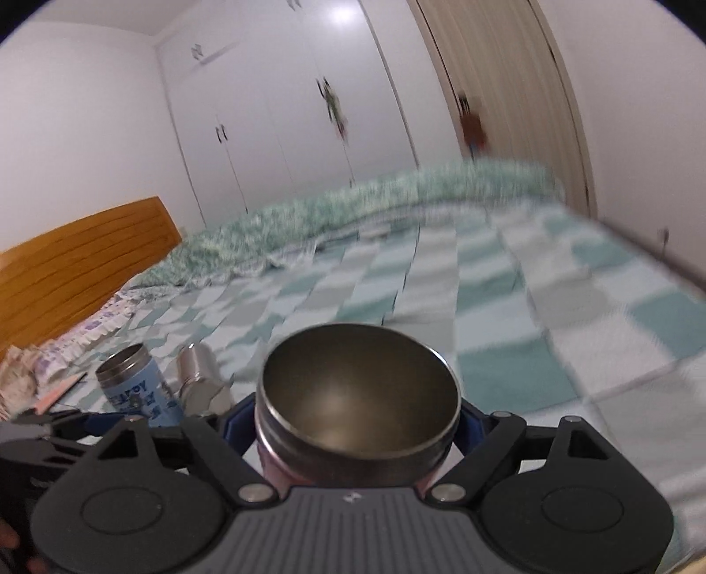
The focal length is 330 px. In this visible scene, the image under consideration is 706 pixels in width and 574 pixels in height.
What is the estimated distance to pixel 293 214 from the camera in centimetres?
118.8

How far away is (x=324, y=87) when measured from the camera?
1.817 m

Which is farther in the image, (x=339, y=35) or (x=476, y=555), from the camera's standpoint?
(x=339, y=35)

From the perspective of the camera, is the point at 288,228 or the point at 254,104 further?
the point at 254,104

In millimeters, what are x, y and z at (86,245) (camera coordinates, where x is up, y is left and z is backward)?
(398, 1469, -1316)

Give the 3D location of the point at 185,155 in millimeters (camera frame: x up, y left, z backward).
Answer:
(1347, 1406, -2216)

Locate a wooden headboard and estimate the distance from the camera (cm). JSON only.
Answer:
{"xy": [80, 261], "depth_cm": 126.5}

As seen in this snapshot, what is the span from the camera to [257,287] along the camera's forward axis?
34.53 inches

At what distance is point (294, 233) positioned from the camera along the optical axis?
1.109 metres

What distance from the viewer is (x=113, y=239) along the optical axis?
151.1cm

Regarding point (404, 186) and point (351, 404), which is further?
point (404, 186)

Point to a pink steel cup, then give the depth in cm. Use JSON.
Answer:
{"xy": [358, 393], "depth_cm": 14.7}

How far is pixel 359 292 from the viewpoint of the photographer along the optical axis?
1.970 ft

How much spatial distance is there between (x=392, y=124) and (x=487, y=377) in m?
2.062

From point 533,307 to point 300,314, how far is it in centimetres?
38.3

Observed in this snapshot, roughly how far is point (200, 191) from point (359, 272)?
2.265 meters

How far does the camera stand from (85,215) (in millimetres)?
1369

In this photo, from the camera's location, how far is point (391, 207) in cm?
96.9

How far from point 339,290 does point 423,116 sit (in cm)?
177.1
